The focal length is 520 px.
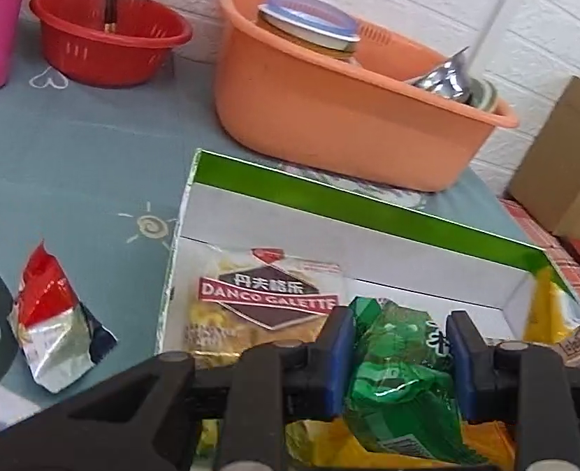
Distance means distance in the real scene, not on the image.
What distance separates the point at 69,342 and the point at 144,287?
0.083m

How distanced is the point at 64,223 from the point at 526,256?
339 mm

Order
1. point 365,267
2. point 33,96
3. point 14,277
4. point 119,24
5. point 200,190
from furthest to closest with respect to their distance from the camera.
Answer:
1. point 119,24
2. point 33,96
3. point 365,267
4. point 200,190
5. point 14,277

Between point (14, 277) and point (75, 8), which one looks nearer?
point (14, 277)

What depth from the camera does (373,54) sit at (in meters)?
0.662

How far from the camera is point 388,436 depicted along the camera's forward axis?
5.34 inches

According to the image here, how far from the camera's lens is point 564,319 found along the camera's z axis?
264 mm

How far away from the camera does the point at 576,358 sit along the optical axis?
16.9cm

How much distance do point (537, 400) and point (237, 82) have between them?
0.428 m

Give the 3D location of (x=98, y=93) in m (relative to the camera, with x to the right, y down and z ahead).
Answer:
(-0.195, -0.134, 0.479)

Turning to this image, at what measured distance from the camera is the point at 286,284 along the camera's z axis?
0.302m

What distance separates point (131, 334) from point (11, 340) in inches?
2.71

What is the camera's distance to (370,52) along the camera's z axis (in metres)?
0.660

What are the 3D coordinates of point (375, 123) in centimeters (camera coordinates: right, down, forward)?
(7.7, -10.2, 46.1)

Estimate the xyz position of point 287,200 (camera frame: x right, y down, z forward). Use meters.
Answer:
(-0.002, -0.023, 0.340)

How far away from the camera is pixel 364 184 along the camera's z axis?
51.8 cm

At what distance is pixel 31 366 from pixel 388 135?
0.368m

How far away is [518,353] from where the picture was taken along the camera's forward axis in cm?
9.6

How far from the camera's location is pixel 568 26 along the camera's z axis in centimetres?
71.1

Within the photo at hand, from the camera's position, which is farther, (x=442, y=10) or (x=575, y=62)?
(x=575, y=62)

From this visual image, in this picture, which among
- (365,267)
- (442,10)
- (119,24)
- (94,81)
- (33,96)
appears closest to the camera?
(365,267)

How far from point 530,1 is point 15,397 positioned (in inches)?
31.48

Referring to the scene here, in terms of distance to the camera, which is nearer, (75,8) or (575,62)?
(75,8)
